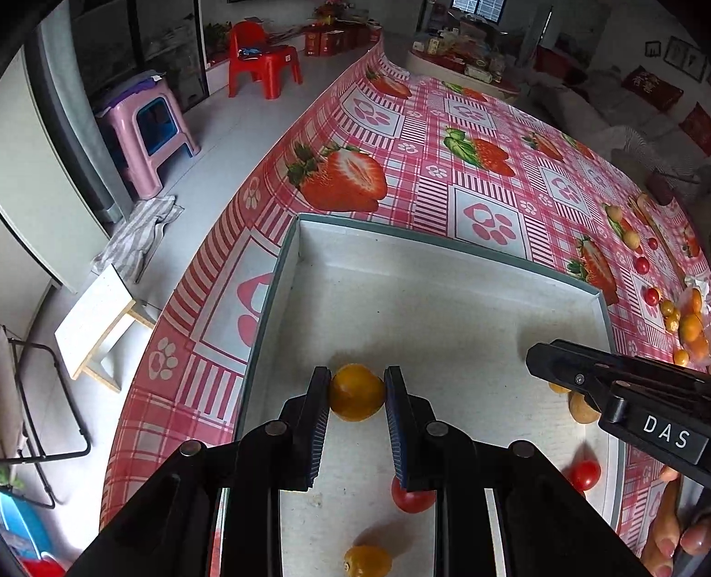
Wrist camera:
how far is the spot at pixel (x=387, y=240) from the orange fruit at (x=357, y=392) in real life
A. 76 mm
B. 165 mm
A

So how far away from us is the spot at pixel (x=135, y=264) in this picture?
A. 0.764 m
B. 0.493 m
A

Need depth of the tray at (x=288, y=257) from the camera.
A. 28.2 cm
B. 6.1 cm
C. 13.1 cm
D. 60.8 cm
C

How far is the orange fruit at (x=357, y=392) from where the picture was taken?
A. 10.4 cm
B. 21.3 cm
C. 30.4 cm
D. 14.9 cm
A

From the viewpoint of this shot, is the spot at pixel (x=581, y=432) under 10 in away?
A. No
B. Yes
B

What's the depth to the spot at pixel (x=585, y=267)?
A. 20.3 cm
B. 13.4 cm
A

